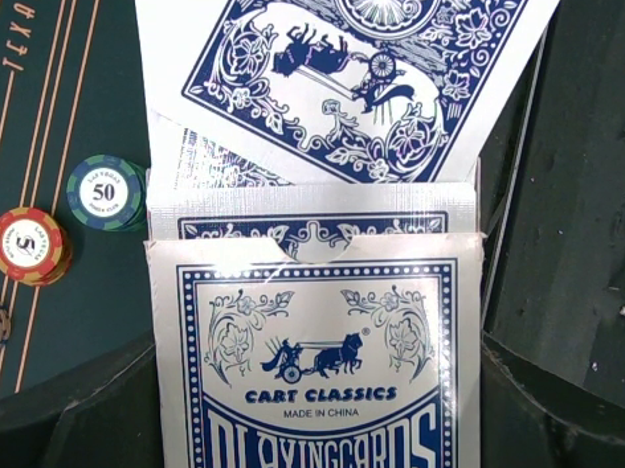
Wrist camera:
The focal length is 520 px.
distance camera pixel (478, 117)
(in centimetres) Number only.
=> 10.2
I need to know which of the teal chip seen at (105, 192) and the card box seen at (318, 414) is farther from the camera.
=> teal chip
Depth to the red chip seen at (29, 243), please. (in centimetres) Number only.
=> 29.2
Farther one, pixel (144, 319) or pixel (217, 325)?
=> pixel (144, 319)
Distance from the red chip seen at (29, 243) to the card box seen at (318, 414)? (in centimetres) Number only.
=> 24.8
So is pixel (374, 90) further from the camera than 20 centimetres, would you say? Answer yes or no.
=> No
